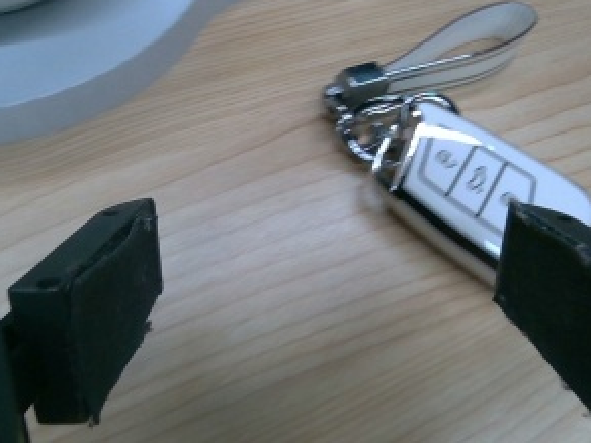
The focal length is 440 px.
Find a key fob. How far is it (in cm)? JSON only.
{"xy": [452, 172], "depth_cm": 13.0}
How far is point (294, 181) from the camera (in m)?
0.145
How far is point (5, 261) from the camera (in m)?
0.124
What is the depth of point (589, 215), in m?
0.112
